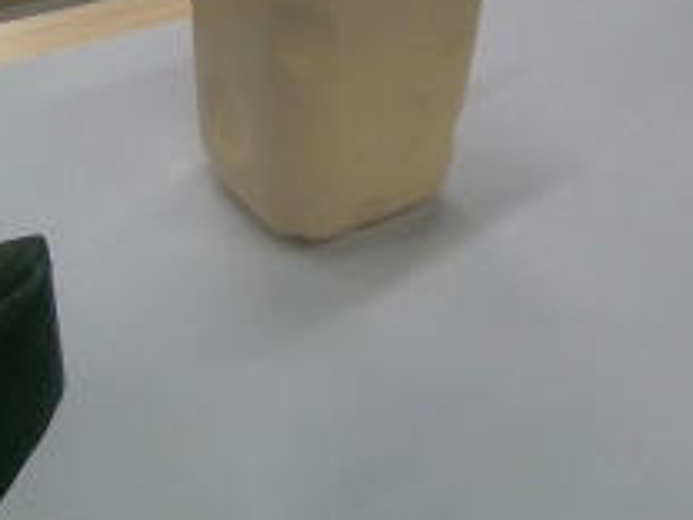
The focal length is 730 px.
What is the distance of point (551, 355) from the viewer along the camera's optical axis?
0.23 m

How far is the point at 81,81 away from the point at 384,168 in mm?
178

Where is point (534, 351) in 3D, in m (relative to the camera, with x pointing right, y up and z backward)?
(0.060, -0.029, -0.235)

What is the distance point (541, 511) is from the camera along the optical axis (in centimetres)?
19.4

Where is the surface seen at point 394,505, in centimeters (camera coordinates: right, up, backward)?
(1.2, -6.3, -19.2)

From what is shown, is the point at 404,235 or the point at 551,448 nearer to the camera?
the point at 551,448

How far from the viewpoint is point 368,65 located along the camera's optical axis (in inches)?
8.56

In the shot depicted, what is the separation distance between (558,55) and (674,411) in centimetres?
24.3

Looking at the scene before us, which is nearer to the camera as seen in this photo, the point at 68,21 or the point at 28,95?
the point at 28,95

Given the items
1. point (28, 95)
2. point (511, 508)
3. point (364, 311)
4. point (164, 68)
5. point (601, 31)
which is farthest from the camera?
point (601, 31)

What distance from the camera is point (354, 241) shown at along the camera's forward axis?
0.27m

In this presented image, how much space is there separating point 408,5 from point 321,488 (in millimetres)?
139

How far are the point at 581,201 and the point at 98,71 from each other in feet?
0.78

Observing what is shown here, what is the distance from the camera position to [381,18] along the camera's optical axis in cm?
21.0

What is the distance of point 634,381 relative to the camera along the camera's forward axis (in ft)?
0.75

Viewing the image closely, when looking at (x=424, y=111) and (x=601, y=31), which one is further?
(x=601, y=31)

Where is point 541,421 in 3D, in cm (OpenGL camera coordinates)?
(5.6, -4.7, -21.5)

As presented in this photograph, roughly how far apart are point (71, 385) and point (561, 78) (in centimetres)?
28.9

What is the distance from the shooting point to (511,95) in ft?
1.19

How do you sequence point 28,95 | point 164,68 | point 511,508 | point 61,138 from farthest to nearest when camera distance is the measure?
point 164,68 → point 28,95 → point 61,138 → point 511,508

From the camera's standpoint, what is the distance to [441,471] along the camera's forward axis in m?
0.20

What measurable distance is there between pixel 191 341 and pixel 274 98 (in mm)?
80

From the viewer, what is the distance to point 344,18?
203 mm
